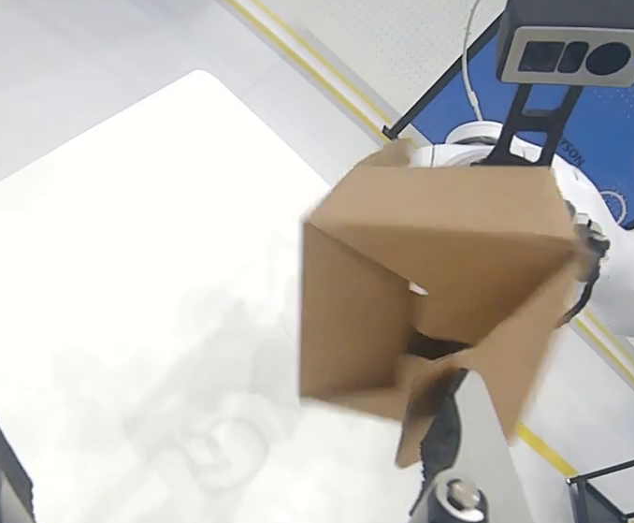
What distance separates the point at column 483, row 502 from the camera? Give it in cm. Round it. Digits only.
8
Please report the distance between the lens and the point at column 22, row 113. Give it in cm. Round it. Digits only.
126
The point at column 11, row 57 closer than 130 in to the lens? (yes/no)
Yes
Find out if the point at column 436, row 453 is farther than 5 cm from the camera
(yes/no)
Yes
